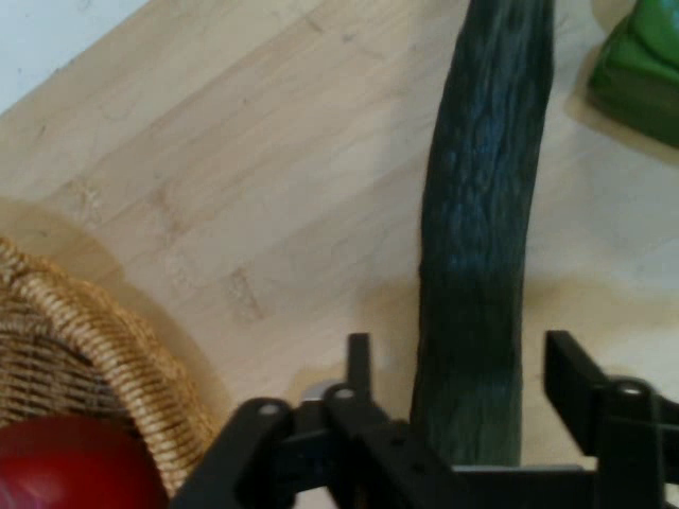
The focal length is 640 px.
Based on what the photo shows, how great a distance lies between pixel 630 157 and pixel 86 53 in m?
0.232

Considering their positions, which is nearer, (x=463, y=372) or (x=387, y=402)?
(x=463, y=372)

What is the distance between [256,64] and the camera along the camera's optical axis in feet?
0.879

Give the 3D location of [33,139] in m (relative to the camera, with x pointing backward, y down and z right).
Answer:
(-0.294, -0.052, -0.139)

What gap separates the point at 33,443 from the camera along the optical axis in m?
0.223

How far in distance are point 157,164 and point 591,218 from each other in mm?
178

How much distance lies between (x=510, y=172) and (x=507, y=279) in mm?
37

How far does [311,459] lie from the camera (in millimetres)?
129

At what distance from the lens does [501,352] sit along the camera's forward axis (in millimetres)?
217

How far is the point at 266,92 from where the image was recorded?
267 mm

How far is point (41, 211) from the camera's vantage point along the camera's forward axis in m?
0.293

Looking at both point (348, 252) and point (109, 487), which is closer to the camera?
point (109, 487)

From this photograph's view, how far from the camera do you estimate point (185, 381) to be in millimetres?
240

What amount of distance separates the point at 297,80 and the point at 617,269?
0.144 metres

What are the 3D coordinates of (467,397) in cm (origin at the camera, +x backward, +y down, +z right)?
(-21.3, 4.7, 4.2)

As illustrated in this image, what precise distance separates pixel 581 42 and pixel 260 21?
12.7 cm

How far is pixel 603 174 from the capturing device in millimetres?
236

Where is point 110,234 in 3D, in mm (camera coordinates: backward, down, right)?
(-284, -8, -101)

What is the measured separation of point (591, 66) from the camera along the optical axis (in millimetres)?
238

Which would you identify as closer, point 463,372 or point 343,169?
point 463,372

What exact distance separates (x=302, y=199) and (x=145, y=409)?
0.351ft
